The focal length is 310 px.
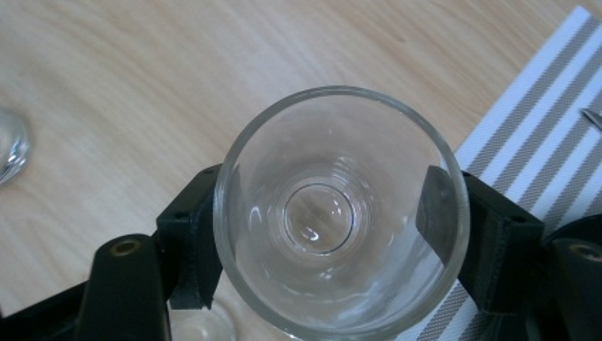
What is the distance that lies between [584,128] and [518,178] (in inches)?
3.00

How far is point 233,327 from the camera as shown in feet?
0.649

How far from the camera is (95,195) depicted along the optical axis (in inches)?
8.08

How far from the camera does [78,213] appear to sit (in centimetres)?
20.2

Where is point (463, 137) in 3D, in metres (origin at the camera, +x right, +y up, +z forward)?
(0.127, 0.026, 0.239)

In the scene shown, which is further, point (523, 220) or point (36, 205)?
point (36, 205)

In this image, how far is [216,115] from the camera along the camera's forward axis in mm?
224

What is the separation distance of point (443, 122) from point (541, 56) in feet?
0.371

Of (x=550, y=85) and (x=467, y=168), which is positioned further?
(x=550, y=85)

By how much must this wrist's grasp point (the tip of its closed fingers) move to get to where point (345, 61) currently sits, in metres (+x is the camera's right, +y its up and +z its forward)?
(0.027, 0.091, 0.129)

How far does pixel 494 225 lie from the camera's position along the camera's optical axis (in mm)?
71

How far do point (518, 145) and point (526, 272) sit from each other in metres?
0.215

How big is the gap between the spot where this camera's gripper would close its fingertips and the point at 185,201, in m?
0.052

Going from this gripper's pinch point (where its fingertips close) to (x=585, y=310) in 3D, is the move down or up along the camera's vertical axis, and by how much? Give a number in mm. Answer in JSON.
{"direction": "down", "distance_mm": 17}

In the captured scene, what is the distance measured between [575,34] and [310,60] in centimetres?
23.6

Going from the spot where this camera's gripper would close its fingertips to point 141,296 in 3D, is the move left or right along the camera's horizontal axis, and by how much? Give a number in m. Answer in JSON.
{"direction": "left", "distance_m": 0.037}

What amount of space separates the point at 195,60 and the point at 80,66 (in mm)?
81

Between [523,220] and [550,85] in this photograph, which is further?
[550,85]

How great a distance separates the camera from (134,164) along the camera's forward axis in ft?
0.694

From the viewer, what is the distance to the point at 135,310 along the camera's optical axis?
0.168ft

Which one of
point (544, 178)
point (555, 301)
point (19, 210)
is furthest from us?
point (544, 178)

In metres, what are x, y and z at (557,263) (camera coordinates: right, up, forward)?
(0.052, -0.019, 0.062)

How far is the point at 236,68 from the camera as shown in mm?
232

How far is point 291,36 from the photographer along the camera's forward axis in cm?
24.2

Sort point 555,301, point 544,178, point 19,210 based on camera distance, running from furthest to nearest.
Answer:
point 544,178 → point 19,210 → point 555,301

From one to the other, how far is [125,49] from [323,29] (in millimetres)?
150

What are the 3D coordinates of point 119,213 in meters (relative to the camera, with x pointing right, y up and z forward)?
(-0.120, -0.029, 0.205)
